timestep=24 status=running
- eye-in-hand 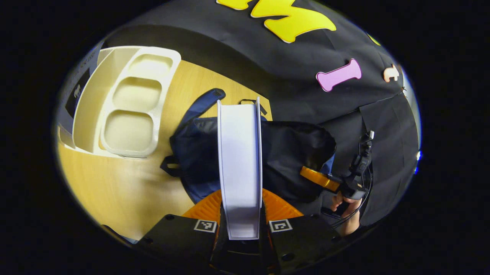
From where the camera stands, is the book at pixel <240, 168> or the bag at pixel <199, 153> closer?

The book.

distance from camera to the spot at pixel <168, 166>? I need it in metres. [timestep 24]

0.278 metres.

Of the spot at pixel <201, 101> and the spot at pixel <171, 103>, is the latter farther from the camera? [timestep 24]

No.

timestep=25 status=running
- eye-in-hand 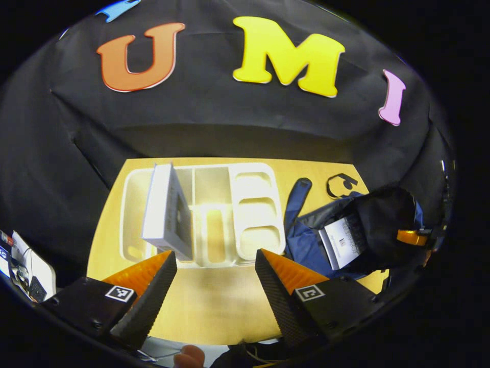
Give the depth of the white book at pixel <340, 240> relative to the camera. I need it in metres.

0.395 metres.

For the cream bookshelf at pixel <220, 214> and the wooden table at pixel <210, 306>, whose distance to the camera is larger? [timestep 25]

The cream bookshelf.

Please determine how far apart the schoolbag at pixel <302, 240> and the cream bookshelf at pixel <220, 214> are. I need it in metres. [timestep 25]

0.243 metres.

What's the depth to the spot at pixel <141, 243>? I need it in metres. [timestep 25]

0.314 metres.

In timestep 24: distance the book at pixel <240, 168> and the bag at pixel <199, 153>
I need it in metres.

0.232 metres.

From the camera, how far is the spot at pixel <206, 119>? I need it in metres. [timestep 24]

0.301 metres.

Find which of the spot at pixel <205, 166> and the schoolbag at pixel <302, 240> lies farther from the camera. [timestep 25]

The schoolbag at pixel <302, 240>.

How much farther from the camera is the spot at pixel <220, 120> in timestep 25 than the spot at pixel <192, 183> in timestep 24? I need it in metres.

0.176 metres.

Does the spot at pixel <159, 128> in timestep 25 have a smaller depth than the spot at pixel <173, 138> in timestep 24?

No.

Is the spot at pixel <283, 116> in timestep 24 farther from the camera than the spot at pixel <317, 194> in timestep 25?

Yes.

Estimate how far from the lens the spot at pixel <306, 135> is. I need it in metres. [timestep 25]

0.528 metres.

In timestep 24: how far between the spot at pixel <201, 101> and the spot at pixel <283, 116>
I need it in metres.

0.536 metres.

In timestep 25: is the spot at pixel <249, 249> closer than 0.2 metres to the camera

No.

